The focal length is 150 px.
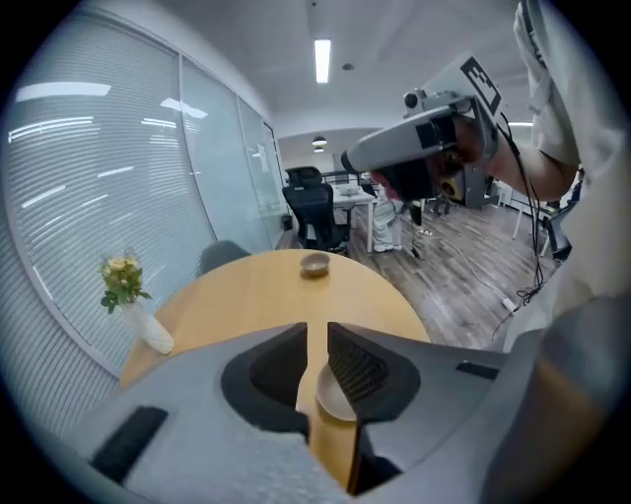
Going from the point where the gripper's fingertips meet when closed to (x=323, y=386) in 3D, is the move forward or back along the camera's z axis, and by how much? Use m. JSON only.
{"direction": "forward", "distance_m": 0.106}

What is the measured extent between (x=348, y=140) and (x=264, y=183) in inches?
157.19

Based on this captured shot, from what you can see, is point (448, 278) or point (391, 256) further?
point (391, 256)

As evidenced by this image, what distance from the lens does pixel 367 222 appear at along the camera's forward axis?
295.5 centimetres

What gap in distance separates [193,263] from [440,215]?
431.6 centimetres

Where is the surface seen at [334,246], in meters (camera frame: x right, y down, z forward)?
(0.202, -0.046, 1.478)

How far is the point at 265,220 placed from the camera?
2.28 metres

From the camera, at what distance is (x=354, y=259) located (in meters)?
1.92

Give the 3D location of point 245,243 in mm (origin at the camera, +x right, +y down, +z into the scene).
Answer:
(-779, -85, 1577)

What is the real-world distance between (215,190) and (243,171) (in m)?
0.71

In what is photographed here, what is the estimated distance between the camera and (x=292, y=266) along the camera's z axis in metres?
0.64

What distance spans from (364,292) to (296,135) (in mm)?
4386

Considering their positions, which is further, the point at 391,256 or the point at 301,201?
the point at 391,256

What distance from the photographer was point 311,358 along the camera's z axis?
0.29 meters

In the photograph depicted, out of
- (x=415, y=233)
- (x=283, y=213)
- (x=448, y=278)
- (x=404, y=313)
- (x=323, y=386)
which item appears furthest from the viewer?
(x=283, y=213)

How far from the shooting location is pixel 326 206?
1.24 m

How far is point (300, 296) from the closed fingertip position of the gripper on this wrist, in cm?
38.4

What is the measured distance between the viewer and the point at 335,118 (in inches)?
121.41

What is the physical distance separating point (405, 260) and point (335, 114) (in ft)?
12.87

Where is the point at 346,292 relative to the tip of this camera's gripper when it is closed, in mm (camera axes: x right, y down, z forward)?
(94, 81, 351)

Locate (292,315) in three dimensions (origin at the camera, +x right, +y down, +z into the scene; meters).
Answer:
(-0.065, 0.189, 0.413)

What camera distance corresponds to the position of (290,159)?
474.4cm

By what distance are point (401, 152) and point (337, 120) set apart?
177.93 inches

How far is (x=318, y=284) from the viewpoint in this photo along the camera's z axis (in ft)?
1.69

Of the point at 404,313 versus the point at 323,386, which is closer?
the point at 323,386

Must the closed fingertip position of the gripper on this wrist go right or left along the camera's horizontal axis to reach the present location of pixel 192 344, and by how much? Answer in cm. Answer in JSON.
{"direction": "left", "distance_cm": 37.9}

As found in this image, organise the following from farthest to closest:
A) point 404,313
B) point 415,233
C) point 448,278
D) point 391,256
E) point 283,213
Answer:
point 283,213 → point 415,233 → point 391,256 → point 448,278 → point 404,313
